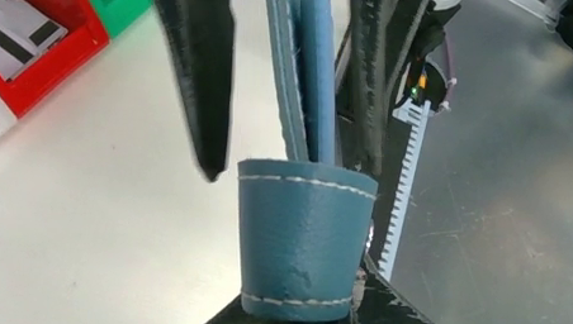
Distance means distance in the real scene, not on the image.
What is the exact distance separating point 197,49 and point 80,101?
43.5 centimetres

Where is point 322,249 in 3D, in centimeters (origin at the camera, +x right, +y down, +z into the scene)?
(0.6, 1.5, 9.1)

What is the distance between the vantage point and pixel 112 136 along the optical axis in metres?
0.54

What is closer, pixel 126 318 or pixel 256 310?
pixel 256 310

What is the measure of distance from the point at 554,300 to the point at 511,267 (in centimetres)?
6.4

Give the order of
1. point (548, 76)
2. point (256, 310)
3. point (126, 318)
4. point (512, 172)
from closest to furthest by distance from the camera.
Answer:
point (256, 310) < point (126, 318) < point (512, 172) < point (548, 76)

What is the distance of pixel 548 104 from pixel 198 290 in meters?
0.56

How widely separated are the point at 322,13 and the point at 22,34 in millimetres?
497

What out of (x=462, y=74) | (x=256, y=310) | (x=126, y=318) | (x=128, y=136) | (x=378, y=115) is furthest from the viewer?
(x=462, y=74)

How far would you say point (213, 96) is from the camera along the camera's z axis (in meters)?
0.16

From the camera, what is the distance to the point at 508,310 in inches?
23.05

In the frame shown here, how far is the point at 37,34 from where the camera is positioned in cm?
53.8

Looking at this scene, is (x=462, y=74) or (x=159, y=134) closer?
(x=159, y=134)

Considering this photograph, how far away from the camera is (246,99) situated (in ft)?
2.00

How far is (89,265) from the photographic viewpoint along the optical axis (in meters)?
0.48

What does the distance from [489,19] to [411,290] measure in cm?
45.9

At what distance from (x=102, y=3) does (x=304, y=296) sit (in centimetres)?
51.0

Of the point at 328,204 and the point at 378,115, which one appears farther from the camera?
the point at 378,115

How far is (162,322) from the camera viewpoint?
0.48m

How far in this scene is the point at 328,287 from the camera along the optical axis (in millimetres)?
91

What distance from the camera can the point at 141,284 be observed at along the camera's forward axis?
19.23 inches

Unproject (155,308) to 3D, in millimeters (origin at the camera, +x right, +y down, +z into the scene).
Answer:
(-112, 127, 482)

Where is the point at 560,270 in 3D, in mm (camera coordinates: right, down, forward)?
(331, 131, 634)
